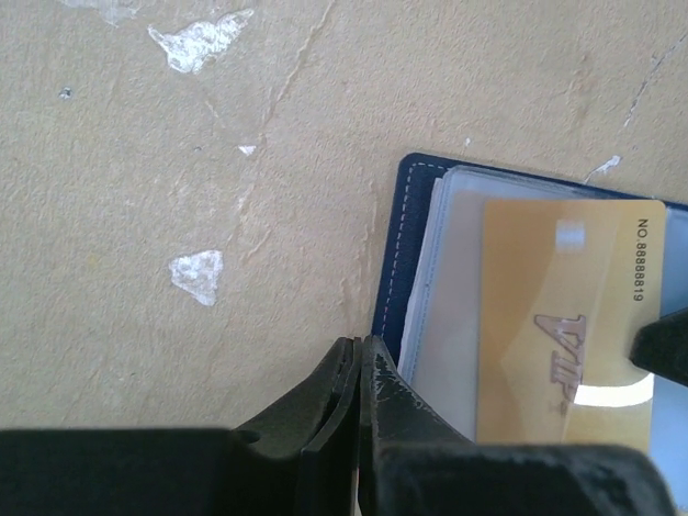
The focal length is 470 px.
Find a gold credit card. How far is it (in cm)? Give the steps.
Position in the image: (572, 251)
Opposite edges: (480, 316), (643, 325)
Span in pixels = sqrt((643 - 480)**2 + (325 - 316)**2) = 163 px
Real span ~ 5.0 cm
Depth = focal length * real span / span in pixels = 470 * 5.0 / 163 = 14.4 cm
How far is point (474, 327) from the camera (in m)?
0.151
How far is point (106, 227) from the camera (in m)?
0.143
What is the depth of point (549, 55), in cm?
15.1
